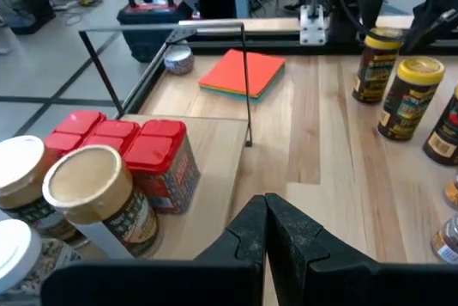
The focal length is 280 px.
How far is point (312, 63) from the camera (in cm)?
55.6
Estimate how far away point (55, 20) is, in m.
3.215
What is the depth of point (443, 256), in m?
0.277
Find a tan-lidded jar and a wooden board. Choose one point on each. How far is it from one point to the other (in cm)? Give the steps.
Tan-lidded jar: pixel (92, 192), depth ≈ 19.2 cm
Wooden board: pixel (191, 229), depth ≈ 28.9 cm
Gap across the image ≈ 7.3 cm
Depth gap = 28.9 - 19.2 = 9.7 cm
Total distance = √(gap across the image² + depth gap²) = √(7.3² + 9.7²) = 12.1 cm
